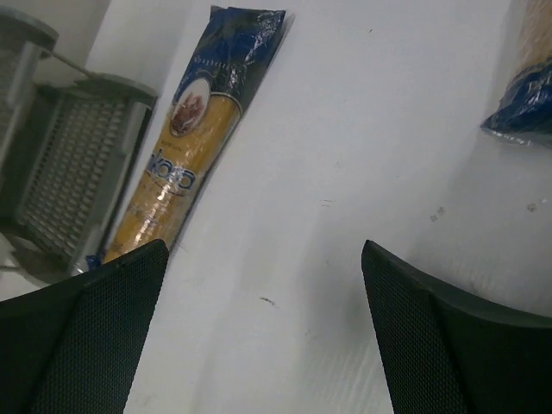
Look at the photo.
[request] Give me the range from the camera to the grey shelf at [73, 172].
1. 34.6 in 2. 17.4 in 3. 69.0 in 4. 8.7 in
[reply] 2
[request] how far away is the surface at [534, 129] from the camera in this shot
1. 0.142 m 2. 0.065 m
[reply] 1
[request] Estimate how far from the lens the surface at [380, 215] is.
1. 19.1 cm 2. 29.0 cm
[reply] 1
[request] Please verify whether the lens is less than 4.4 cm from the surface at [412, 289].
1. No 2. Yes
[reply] 1
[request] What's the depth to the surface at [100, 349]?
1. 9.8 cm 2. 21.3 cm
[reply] 1
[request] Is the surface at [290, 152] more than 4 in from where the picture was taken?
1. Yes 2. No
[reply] 1
